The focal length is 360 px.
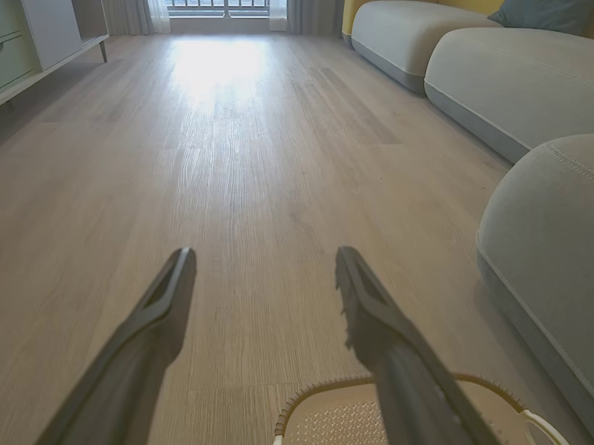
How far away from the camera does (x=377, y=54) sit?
2131mm

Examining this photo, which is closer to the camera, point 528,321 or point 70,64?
point 528,321

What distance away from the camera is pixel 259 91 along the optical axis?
1.790m

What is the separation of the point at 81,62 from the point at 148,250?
2043 mm

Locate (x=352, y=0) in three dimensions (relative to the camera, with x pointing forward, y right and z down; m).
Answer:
(2.528, 0.396, -1.593)

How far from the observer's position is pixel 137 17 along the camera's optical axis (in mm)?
2904

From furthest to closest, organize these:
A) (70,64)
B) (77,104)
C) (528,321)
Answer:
(70,64)
(77,104)
(528,321)

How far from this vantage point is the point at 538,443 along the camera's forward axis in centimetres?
39.1

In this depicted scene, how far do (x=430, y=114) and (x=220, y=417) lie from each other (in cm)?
153.2

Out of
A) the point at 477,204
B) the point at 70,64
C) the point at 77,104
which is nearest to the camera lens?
the point at 477,204

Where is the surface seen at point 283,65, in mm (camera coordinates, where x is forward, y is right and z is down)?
(2254, -93, -1002)

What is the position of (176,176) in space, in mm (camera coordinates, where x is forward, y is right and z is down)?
(1080, -374, -141)

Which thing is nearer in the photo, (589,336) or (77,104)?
(589,336)

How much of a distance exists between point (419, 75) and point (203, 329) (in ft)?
5.320

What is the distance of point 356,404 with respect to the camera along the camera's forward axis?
0.445 meters

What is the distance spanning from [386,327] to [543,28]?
1921mm

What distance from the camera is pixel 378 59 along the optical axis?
2.123m

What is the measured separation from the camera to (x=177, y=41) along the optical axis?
2.764m

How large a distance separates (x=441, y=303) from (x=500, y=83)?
2.881 feet

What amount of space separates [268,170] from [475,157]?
74.2 cm

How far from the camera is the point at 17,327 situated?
62.3 centimetres

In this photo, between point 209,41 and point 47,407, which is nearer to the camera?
point 47,407

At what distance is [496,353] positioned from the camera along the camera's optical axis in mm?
648
